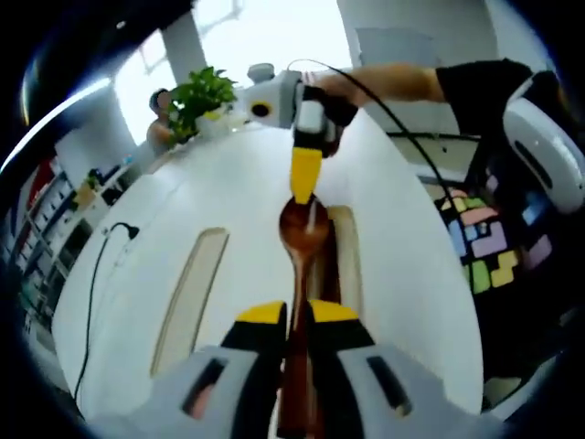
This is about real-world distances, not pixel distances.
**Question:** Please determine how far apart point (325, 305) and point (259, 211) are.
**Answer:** 21.4 centimeters

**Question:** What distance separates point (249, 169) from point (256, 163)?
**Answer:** 2.8 centimeters

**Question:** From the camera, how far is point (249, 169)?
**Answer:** 41.2 centimeters

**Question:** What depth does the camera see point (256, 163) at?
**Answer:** 42.8 centimeters

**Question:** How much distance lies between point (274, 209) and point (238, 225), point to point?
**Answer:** 6.0 centimeters

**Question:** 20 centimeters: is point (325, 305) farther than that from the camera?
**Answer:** No

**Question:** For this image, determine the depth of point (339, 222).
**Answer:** 22.9 centimeters

